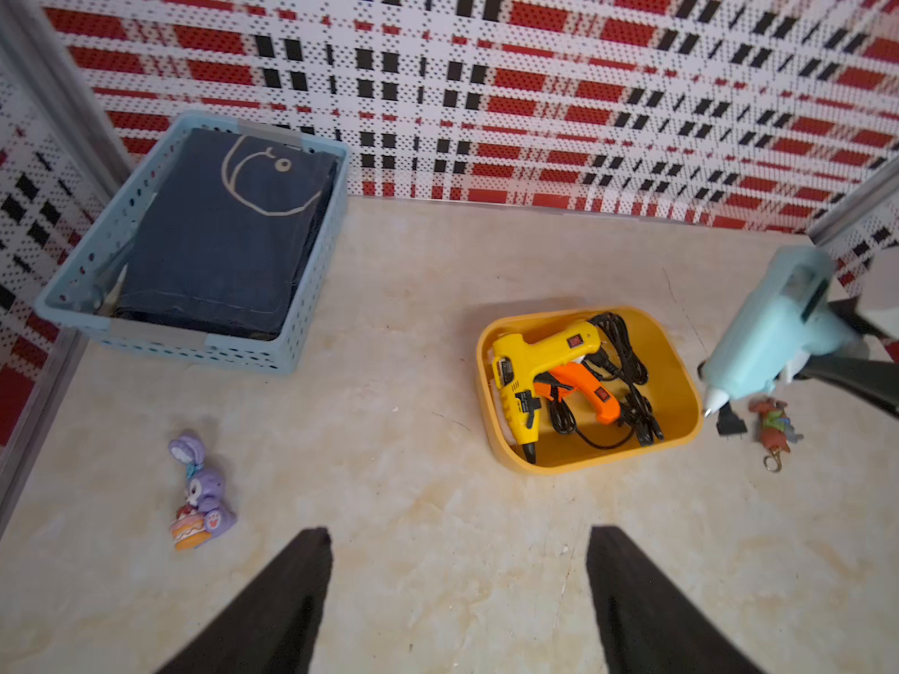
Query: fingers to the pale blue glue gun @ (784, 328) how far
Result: Looks like 22.2 centimeters.
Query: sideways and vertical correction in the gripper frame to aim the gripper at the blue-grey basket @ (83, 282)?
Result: The alignment correction needed for the blue-grey basket @ (83, 282) in the tool frame is 35.1 centimeters to the left and 3.3 centimeters down.
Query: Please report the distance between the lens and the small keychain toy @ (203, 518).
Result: The camera is 31.1 centimeters from the small keychain toy @ (203, 518).
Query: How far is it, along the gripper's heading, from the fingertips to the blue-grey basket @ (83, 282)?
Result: 27.5 centimeters more.
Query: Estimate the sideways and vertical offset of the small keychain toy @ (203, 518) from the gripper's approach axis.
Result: In gripper coordinates, pointing the fingers straight at the small keychain toy @ (203, 518) calls for a shift of 20.9 centimeters to the left and 18.0 centimeters down.
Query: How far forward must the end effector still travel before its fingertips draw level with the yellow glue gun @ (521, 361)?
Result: Close to 27.2 centimeters.
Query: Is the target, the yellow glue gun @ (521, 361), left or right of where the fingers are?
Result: My answer: right.
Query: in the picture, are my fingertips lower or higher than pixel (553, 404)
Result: In the picture, the fingertips appear lower than pixel (553, 404).
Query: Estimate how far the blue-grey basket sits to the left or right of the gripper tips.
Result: 35.1 centimeters to the left, approximately.
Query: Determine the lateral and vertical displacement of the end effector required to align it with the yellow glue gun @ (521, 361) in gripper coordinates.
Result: Aligning the claw with the yellow glue gun @ (521, 361) in the gripper's frame takes 6.7 centimeters to the right and 11.2 centimeters down.
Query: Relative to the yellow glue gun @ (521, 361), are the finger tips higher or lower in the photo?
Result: The finger tips are lower in the photo.
